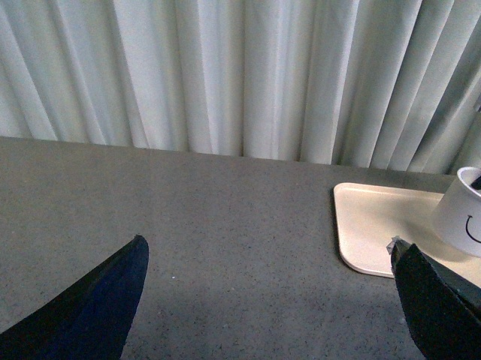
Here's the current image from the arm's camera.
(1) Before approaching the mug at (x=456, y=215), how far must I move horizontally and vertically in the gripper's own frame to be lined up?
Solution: 26.2 centimeters right; 15.0 centimeters down.
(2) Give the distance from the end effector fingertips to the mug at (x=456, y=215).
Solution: 37.7 centimeters.
